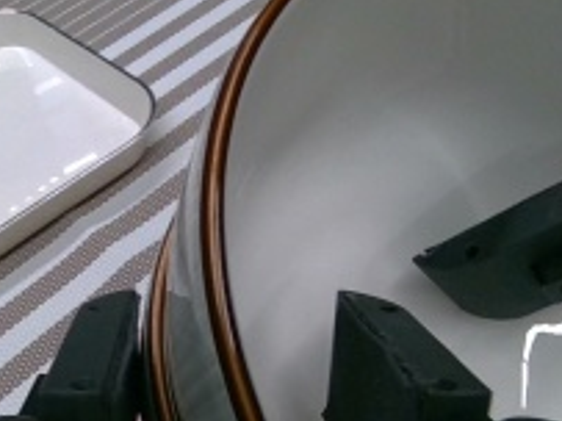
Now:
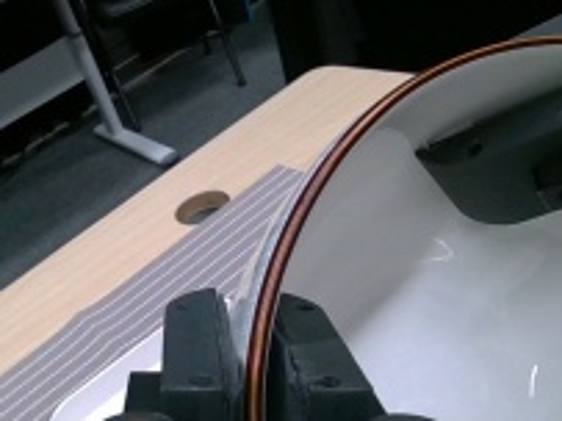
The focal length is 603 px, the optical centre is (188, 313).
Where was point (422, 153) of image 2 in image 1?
moved
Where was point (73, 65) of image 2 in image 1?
out of view
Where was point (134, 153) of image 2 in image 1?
out of view
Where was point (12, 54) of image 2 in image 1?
out of view
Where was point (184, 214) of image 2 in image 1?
out of view
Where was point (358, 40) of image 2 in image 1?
out of view
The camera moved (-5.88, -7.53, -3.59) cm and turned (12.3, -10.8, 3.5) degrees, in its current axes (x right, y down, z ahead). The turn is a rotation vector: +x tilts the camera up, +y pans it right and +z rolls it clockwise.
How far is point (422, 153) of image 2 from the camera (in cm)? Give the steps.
Match in image 1: it moved, so can't triangulate
Depth by eye ≈ 10.3 cm
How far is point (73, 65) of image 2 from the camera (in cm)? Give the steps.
Match in image 1: out of view, so can't triangulate
Depth by eye ≈ 202.7 cm
